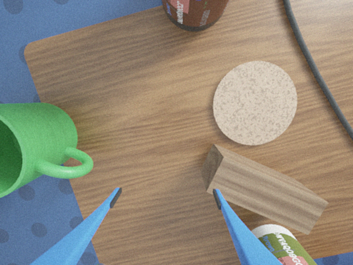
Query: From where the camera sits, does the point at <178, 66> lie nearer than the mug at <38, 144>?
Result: No.
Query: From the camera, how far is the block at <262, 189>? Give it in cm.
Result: 17.6 centimeters.
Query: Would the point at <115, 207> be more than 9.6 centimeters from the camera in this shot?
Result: Yes.
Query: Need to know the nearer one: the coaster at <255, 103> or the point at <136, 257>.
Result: The coaster at <255, 103>.
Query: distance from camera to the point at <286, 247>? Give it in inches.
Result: 8.0 inches.
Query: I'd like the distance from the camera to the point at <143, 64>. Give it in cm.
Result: 21.0 centimeters.
